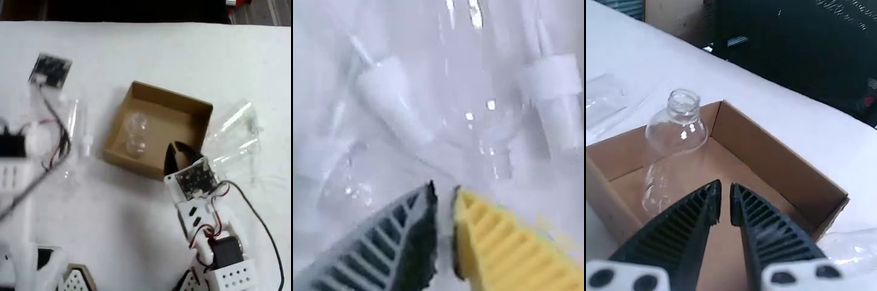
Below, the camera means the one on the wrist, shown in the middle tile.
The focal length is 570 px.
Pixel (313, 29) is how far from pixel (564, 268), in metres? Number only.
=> 0.20
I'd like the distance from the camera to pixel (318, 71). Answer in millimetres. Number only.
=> 267
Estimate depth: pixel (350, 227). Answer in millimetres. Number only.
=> 259
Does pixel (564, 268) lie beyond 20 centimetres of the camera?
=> Nope
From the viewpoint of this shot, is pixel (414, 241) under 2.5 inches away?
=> Nope
